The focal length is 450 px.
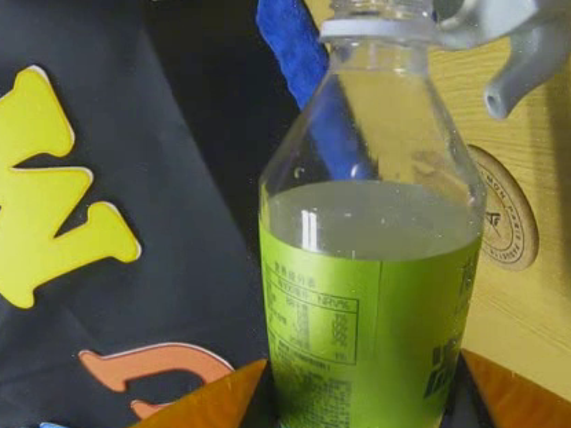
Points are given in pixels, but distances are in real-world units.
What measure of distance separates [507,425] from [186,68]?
58.4cm

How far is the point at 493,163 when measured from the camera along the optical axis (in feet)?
0.728

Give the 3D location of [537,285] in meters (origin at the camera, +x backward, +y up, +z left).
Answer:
(-0.237, -0.054, -0.153)

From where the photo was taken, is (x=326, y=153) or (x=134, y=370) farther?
(x=134, y=370)

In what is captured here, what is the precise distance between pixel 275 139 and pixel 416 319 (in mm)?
526

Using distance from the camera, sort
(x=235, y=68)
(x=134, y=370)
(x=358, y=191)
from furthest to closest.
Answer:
(x=134, y=370) → (x=235, y=68) → (x=358, y=191)

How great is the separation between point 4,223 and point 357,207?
0.674 metres

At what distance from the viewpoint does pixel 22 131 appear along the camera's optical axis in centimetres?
55.0

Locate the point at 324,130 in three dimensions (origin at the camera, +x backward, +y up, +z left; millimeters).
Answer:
(-100, 22, -9)

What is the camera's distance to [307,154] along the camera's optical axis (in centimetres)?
10.0

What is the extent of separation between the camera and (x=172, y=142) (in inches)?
22.94

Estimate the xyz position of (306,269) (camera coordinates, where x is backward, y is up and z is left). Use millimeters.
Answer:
(-98, -14, -4)

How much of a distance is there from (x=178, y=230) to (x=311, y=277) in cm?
54.8

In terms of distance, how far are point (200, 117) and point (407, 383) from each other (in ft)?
1.760

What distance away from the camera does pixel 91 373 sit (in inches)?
27.69

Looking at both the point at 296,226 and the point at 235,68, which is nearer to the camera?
the point at 296,226

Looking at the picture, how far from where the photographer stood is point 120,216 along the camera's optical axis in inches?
23.87

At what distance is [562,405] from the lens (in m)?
0.088

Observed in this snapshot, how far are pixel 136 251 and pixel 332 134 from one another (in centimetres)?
58.1

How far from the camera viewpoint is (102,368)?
701mm

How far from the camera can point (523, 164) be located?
0.201m

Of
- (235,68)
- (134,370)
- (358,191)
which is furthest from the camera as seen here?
(134,370)
